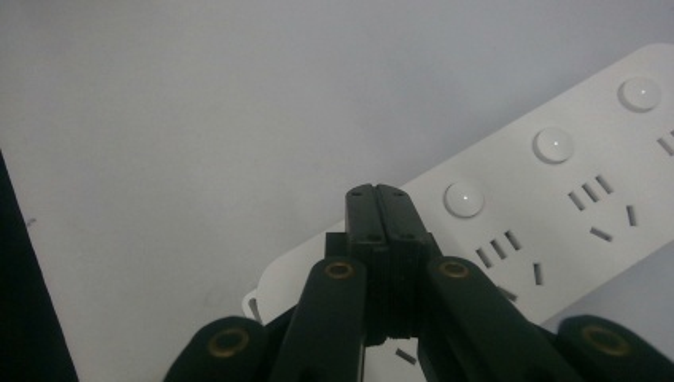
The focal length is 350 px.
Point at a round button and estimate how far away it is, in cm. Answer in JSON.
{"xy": [639, 93], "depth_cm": 13.7}
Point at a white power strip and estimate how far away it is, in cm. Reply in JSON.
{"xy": [546, 204], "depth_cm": 13.0}
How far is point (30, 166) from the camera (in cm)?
18.1
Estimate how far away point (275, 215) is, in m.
0.167
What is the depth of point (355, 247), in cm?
7.4
